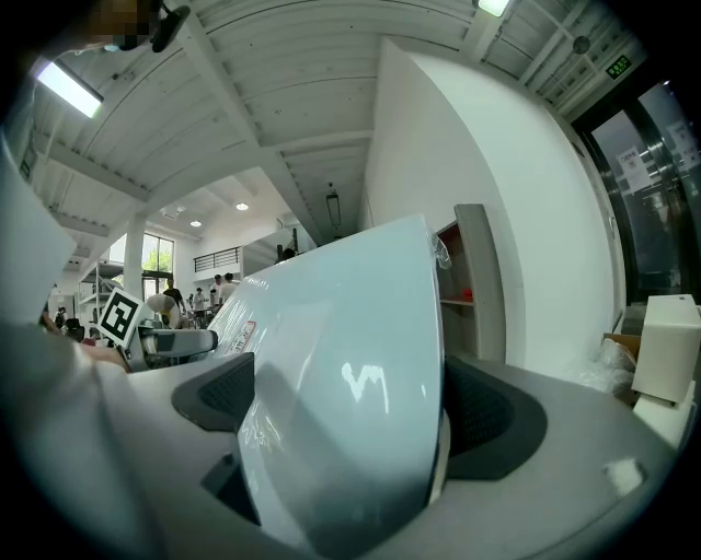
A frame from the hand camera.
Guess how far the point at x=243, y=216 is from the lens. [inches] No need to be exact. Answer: The estimated depth of the point at x=243, y=216 from the camera is 250 in.
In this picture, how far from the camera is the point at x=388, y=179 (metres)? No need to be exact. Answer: The camera is separated from the point at x=388, y=179 by 1.40 m.
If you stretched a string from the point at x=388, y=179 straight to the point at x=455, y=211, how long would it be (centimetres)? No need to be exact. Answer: A straight line from the point at x=388, y=179 to the point at x=455, y=211 would be 115 cm long.
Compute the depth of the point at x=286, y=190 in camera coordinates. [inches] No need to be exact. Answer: The point at x=286, y=190 has a depth from the camera of 88 in.
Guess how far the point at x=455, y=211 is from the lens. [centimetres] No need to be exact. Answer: From the lens, the point at x=455, y=211 is about 49 cm away.
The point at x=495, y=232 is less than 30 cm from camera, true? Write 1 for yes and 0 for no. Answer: 0
